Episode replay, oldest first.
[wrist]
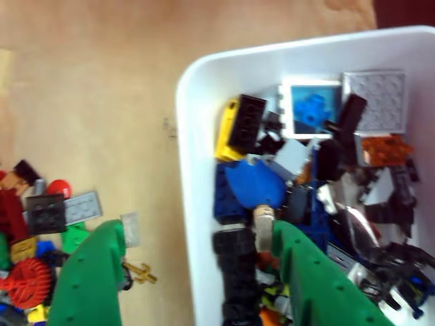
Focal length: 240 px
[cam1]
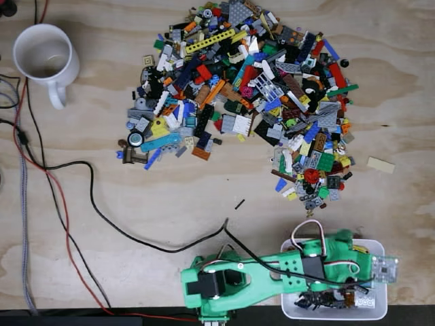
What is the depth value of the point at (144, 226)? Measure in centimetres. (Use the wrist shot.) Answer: 25.2
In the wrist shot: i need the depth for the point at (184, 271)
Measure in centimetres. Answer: 24.7
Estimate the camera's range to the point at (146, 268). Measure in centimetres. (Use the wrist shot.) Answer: 25.0
